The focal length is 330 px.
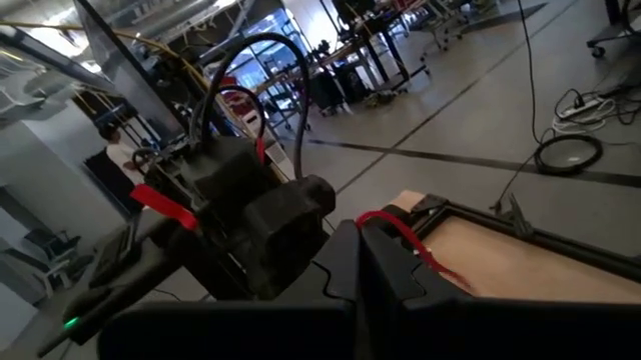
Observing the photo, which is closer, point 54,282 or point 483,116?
point 483,116

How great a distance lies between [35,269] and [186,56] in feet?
12.846

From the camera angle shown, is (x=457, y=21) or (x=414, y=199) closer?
(x=414, y=199)

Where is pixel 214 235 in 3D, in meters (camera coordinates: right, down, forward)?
(-0.097, 0.049, 0.290)

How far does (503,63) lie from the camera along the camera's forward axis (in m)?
3.145

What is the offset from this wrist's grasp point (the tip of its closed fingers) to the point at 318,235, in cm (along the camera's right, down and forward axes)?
(-1.4, 2.4, 14.3)

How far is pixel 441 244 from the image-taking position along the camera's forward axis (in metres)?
0.621

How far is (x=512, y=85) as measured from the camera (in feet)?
8.772

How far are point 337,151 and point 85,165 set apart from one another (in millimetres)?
3677

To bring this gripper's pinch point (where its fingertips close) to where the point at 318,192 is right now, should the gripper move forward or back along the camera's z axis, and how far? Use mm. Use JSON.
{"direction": "forward", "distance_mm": 128}

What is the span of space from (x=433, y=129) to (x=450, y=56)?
82.11 inches

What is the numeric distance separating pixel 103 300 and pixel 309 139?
3970 mm

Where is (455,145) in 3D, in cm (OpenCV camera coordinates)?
(96.7, -26.3, 239.3)

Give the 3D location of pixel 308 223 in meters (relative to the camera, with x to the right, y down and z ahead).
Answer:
(-0.011, 0.030, 0.234)

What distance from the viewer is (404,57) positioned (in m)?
4.790

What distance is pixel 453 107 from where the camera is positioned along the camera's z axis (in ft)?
9.705

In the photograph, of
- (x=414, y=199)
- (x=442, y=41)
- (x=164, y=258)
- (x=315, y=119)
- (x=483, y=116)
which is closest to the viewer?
(x=414, y=199)

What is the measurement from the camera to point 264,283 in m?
0.246

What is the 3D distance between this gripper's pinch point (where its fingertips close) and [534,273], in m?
0.481

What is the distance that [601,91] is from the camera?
193.6 centimetres

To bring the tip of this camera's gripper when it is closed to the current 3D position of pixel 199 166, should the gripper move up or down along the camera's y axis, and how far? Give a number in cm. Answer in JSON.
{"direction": "up", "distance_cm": 3.0}

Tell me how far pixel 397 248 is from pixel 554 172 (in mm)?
1923

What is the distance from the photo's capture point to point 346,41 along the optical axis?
14.065 feet

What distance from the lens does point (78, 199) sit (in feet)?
14.895

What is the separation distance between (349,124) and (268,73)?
140.1cm

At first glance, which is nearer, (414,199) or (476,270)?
(476,270)

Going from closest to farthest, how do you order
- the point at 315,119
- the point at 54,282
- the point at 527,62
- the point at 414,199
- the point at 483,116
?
the point at 414,199
the point at 483,116
the point at 527,62
the point at 54,282
the point at 315,119
